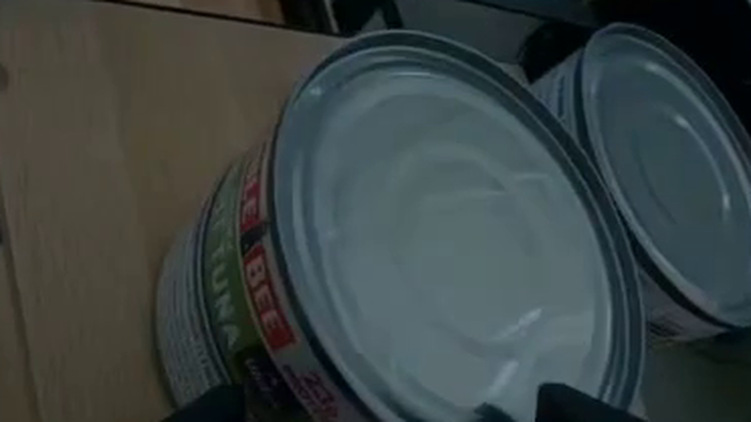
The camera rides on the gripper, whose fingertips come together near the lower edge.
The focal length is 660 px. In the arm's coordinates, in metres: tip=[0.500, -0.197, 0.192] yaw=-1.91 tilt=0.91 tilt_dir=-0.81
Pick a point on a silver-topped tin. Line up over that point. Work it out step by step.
Silver-topped tin: at (431, 265)
Going straight down, the gripper lands at: (393, 412)
Gap right in the picture: about 0.004 m
Gap up in the picture: about 0.025 m
Picture right, in the arm's axes = (cos(yaw), sin(yaw)) = (cos(-1.91), sin(-1.91)) = (-0.333, -0.943)
Picture up, in the arm's axes = (-sin(yaw), cos(yaw)) = (0.943, -0.333)
Move = gap right * picture right + gap up * picture up = 0.004 * (-0.333, -0.943) + 0.025 * (0.943, -0.333) = (0.022, -0.012) m
New position = tip + move = (0.500, -0.197) + (0.022, -0.012) = (0.522, -0.209) m
Length of the move = sqrt(0.022^2 + (-0.012)^2) = 0.025 m
Lined up before moving (within 0.02 m)? 0.025 >= 0.02, so no
